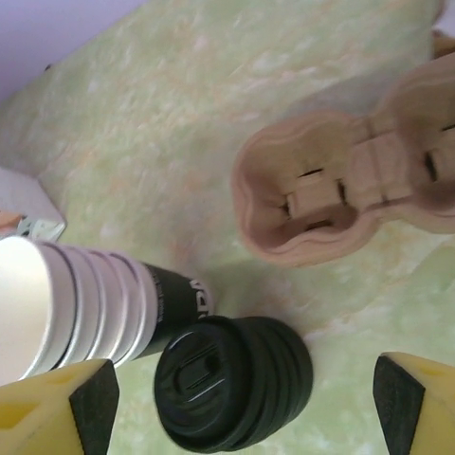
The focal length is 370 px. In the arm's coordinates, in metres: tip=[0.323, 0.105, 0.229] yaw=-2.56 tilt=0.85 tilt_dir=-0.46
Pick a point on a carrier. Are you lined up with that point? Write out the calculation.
Carrier: pixel (388, 180)
Going straight down, the gripper lands at: (391, 341)
Gap right in the picture ≈ 0.021 m
Gap up in the picture ≈ 0.100 m
Picture right, in the arm's axes = (cos(yaw), sin(yaw)) = (cos(-2.56), sin(-2.56)) = (-0.836, -0.549)
Picture up, in the arm's axes = (-sin(yaw), cos(yaw)) = (0.549, -0.836)
Move = gap right × picture right + gap up × picture up = 0.021 × (-0.836, -0.549) + 0.100 × (0.549, -0.836) = (0.037, -0.095) m
Target = tip + move = (0.323, 0.105) + (0.037, -0.095) = (0.360, 0.010) m
Distance to move = √(0.037² + (-0.095)²) = 0.102 m
Lined up (within 0.02 m)? 0.102 ≥ 0.02, so no
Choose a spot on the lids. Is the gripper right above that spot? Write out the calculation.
Lids: pixel (234, 383)
Going straight down, the gripper lands at: (391, 341)
Gap right in the picture ≈ -0.077 m
Gap up in the picture ≈ -0.021 m
Picture right, in the arm's axes = (cos(yaw), sin(yaw)) = (cos(-2.56), sin(-2.56)) = (-0.836, -0.549)
Picture up, in the arm's axes = (-sin(yaw), cos(yaw)) = (0.549, -0.836)
Move = gap right × picture right + gap up × picture up = -0.077 × (-0.836, -0.549) + (-0.021) × (0.549, -0.836) = (0.053, 0.060) m
Target = tip + move = (0.323, 0.105) + (0.053, 0.060) = (0.376, 0.165) m
Distance to move = √(0.053² + 0.060²) = 0.080 m
Lined up (within 0.02 m)? 0.080 ≥ 0.02, so no
